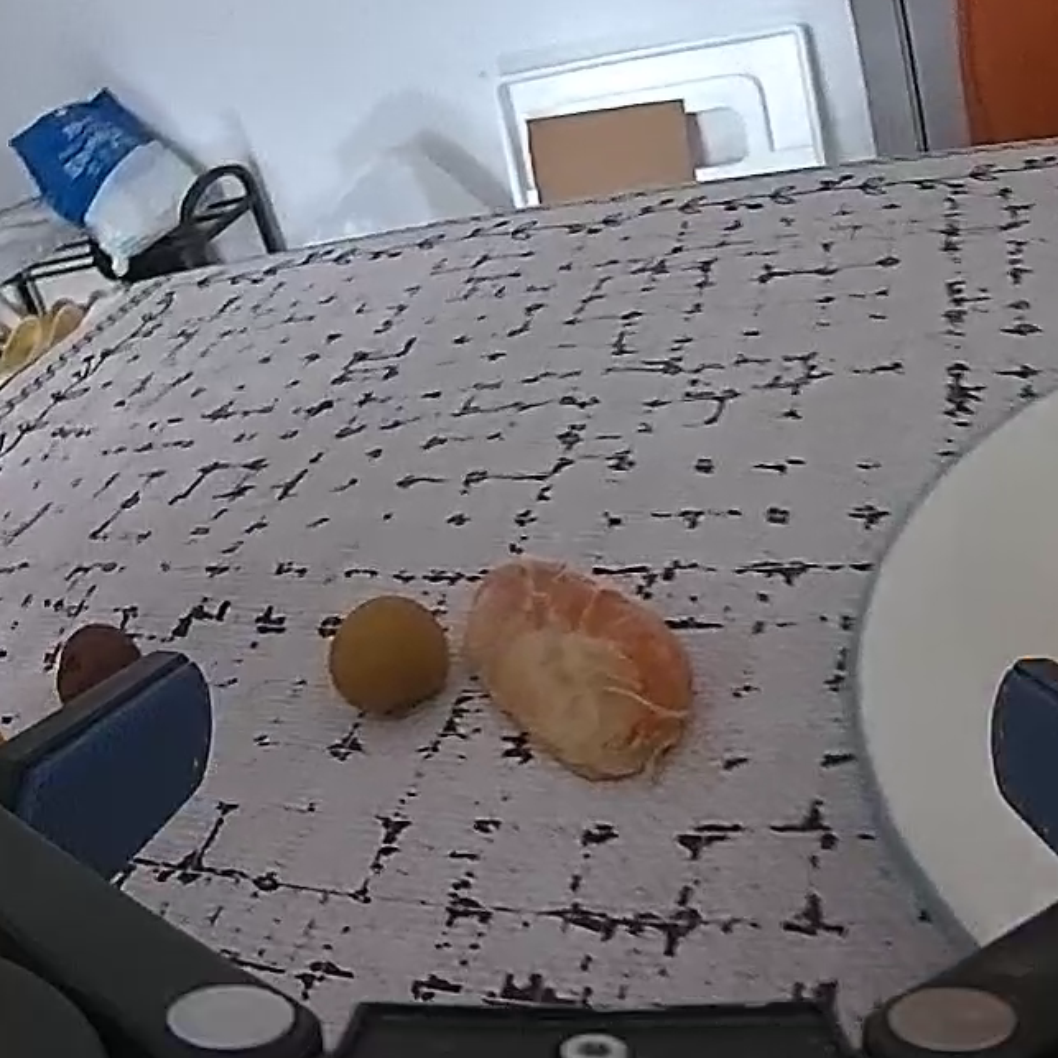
**If the camera image is displayed rotated a half-turn, which side, right or left, would the peeled segment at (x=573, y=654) be on relative to the brown fruit at (x=390, y=654)?
(a) left
(b) right**
a

**Sweeping across the picture rightward, which of the brown fruit at (x=390, y=654) or the peeled segment gets touched last?
(a) the brown fruit
(b) the peeled segment**
b

